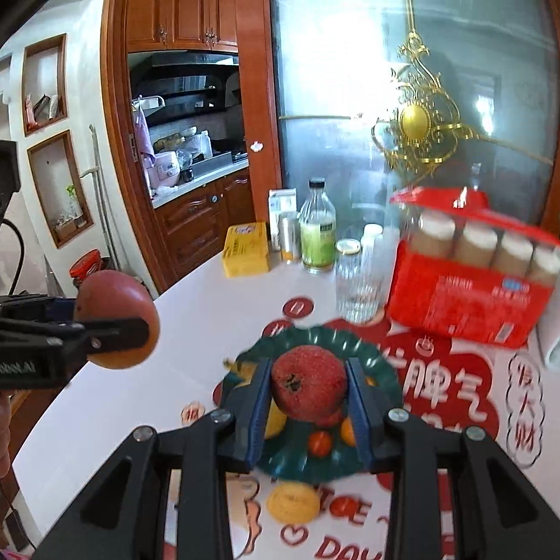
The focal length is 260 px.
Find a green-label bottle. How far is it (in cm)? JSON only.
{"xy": [318, 228], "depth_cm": 49.9}
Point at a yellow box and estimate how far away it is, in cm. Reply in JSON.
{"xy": [247, 250], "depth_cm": 56.9}
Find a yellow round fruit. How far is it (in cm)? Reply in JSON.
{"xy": [292, 501], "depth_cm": 19.9}
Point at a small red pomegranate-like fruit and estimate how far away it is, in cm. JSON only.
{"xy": [309, 381], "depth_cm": 10.2}
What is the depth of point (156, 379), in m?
0.364
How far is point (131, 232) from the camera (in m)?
1.098
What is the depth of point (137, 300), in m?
0.137
